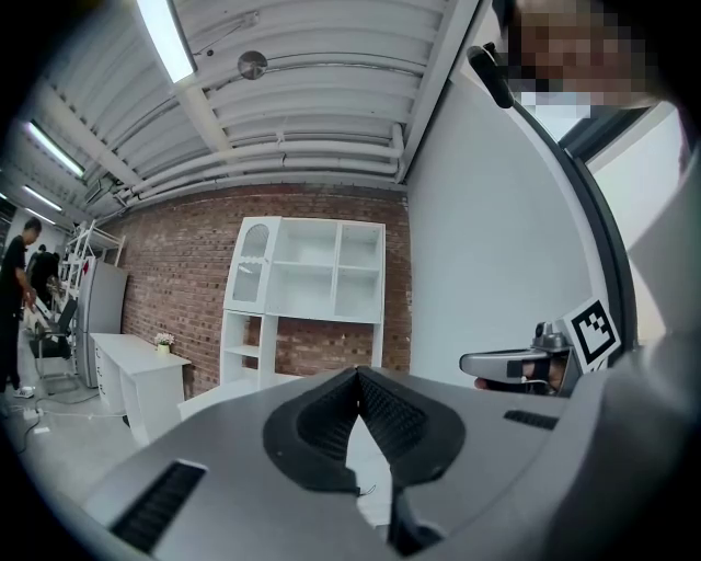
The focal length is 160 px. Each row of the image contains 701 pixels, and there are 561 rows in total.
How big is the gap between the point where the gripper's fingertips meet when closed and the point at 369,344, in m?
1.163

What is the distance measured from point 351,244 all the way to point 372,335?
71.5 cm

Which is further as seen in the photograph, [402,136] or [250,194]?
[250,194]

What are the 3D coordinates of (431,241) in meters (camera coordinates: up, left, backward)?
(0.263, -0.527, -1.049)

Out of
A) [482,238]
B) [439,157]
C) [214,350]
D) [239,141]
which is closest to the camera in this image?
[482,238]

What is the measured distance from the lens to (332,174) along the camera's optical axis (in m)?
1.331

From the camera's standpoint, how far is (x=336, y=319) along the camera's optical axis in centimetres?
91.0

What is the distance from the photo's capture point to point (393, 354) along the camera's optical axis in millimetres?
1181

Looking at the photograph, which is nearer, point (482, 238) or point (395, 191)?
point (482, 238)

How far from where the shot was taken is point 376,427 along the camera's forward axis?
0.079 metres

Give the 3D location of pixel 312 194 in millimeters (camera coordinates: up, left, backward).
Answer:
(812, 384, -1437)

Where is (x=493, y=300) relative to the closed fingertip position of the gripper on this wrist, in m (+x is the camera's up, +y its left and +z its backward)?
(-0.028, -0.544, -0.426)

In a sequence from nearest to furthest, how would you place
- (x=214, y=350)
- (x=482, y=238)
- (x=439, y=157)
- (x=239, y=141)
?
(x=482, y=238), (x=439, y=157), (x=214, y=350), (x=239, y=141)

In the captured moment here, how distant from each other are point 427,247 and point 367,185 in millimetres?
887

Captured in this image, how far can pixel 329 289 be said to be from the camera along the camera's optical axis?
1176 millimetres

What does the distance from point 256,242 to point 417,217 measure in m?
1.225

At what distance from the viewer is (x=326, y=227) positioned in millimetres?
1112

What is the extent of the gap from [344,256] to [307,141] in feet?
3.141

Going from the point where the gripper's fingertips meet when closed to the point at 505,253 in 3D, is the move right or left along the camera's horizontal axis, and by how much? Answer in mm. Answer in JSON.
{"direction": "right", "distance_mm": 564}

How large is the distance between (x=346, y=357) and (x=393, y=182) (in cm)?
165.1

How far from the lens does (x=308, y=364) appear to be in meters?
1.124

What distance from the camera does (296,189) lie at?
4.745ft

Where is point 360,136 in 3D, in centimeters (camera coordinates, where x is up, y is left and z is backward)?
(136.2, -7.1, -127.2)

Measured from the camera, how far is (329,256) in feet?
4.044

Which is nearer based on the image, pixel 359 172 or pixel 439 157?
pixel 439 157

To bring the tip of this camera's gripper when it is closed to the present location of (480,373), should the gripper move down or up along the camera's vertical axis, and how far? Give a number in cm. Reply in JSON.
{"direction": "down", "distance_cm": 5.3}

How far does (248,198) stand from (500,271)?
200.5 centimetres
